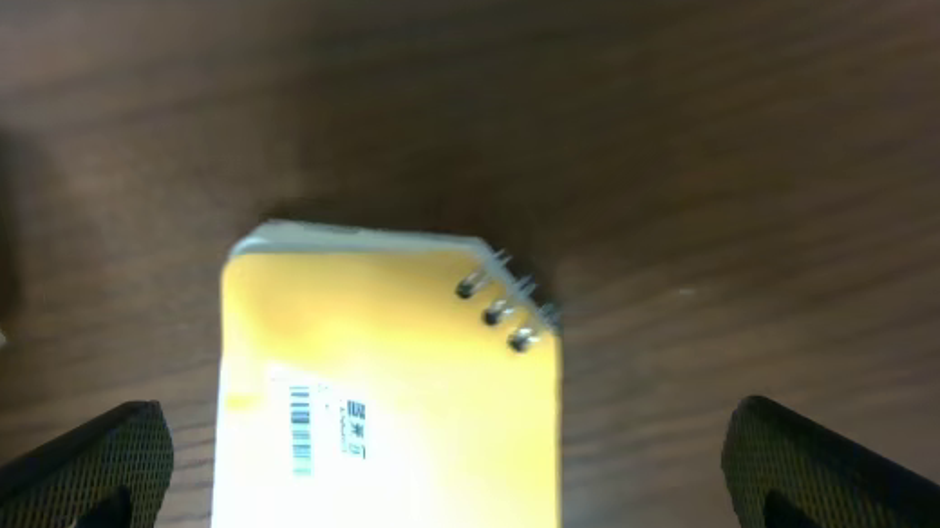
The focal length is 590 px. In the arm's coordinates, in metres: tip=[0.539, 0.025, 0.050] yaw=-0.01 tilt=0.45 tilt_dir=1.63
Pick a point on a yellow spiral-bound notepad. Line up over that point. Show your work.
Yellow spiral-bound notepad: at (389, 416)
Spot straight below the gripper: (448, 389)
Offset right in the picture ~ -0.013 m
Offset up in the picture ~ -0.006 m
Picture right, in the arm's axes = (cos(yaw), sin(yaw)) = (cos(-0.01), sin(-0.01)) = (1.000, -0.010)
Picture up, in the arm's axes = (-sin(yaw), cos(yaw)) = (0.010, 1.000)
Move = offset right * picture right + offset up * picture up = -0.013 * (1.000, -0.010) + (-0.006) * (0.010, 1.000) = (-0.013, -0.006) m
New position = tip + move = (0.539, 0.025) + (-0.013, -0.006) = (0.526, 0.019) m
Distance to move = sqrt((-0.013)**2 + (-0.006)**2) = 0.014 m
Already lined up (within 0.02 m)? 0.014 < 0.02, so yes
